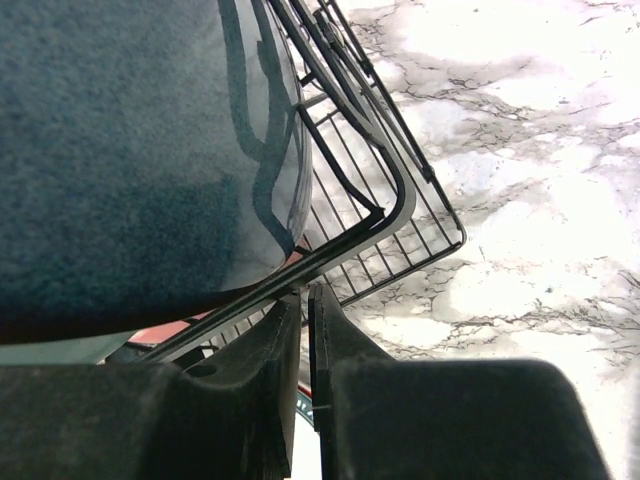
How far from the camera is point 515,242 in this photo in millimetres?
310

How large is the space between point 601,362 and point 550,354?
0.110ft

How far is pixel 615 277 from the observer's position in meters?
0.285

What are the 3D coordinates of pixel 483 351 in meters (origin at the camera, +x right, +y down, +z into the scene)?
(0.131, 0.089, 0.318)

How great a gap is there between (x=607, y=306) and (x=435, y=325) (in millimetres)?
126

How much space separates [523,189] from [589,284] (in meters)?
0.086

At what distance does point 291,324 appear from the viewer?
0.105 meters

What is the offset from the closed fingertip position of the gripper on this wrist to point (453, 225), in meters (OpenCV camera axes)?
(0.115, -0.034, 0.178)

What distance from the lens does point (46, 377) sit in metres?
0.034

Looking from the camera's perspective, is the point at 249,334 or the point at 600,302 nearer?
the point at 249,334

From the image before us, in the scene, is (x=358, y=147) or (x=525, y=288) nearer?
(x=525, y=288)

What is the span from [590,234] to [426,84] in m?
0.177

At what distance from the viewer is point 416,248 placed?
33.8cm

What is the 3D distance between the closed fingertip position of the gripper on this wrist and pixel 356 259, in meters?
0.213

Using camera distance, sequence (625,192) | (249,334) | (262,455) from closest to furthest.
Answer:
(262,455), (249,334), (625,192)

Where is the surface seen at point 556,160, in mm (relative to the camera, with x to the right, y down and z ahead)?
(180, -64, 299)

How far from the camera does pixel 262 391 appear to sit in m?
0.050

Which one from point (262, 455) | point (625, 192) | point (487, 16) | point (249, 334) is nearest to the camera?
point (262, 455)

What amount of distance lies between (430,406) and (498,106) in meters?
0.336

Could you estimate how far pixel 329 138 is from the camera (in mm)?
368

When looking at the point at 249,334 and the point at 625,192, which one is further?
the point at 625,192

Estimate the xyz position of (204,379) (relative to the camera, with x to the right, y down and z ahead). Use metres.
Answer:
(-0.020, 0.023, 0.066)

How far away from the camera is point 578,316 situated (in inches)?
11.55

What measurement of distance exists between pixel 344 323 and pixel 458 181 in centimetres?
25.8

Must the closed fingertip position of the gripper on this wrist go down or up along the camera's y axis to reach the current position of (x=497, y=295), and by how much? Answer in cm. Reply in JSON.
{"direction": "down", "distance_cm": 2.3}

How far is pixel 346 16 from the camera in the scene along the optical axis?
36.2 centimetres

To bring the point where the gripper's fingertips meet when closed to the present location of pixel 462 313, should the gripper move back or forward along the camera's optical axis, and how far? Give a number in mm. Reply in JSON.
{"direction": "forward", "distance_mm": 175}
